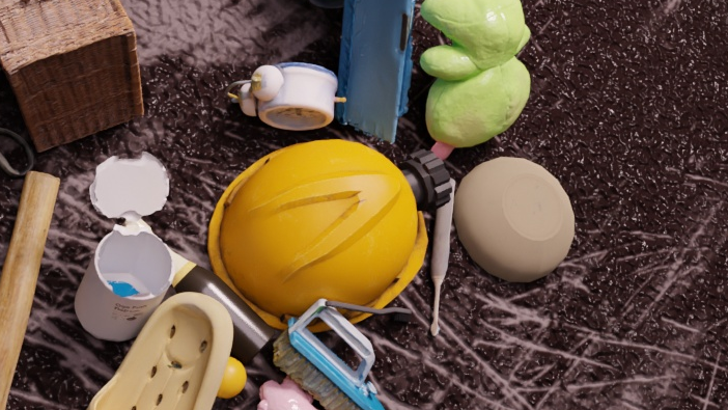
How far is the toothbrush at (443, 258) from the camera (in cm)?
106.6
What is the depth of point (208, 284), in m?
0.919
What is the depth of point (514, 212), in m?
1.079
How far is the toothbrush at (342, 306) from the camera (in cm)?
96.8
